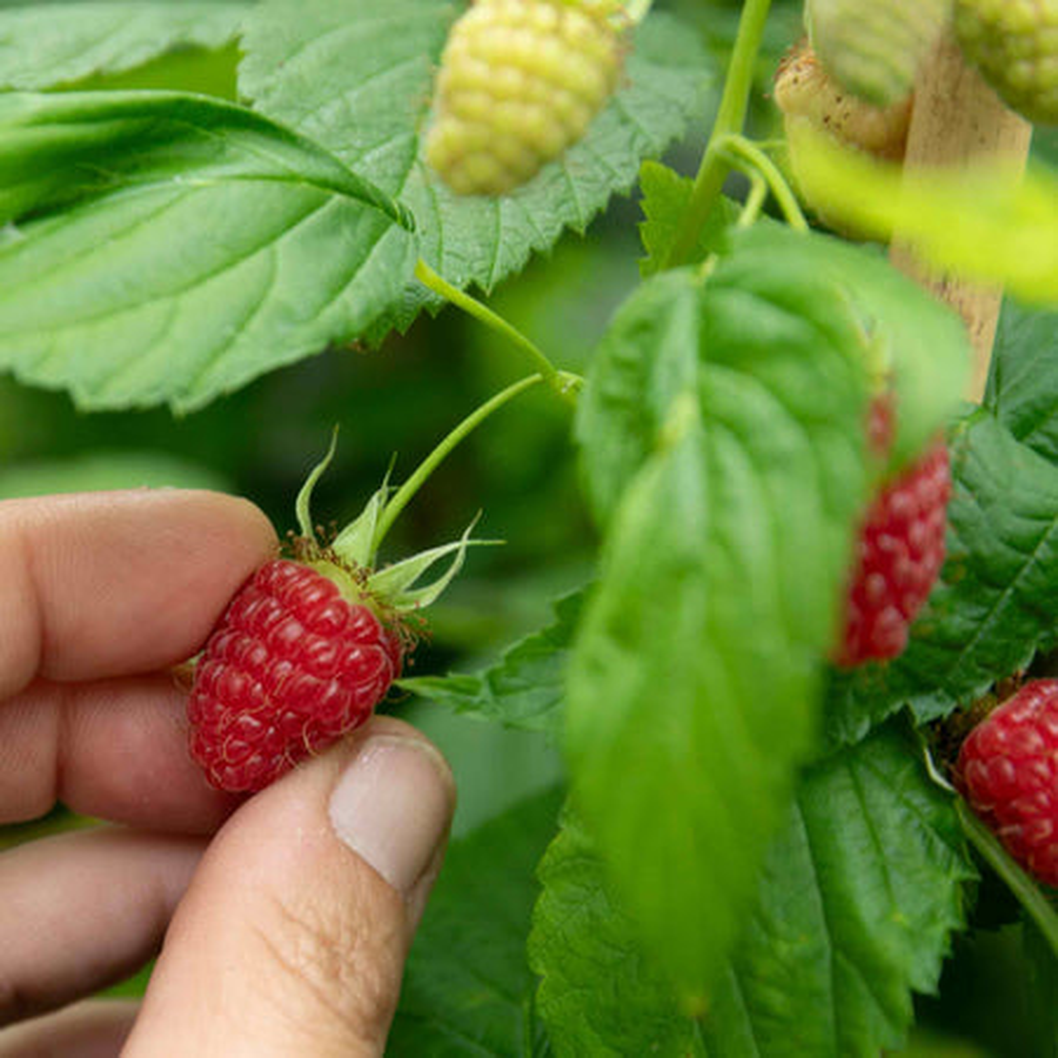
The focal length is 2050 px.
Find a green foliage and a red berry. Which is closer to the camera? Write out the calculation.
Green foliage: at (708, 584), depth: about 18.0 cm
Red berry: at (896, 553), depth: about 20.8 cm
Comparison: 18.0 < 20.8
Closer: green foliage
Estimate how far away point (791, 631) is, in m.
0.18
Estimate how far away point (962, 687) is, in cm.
24.3
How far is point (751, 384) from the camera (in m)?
0.19
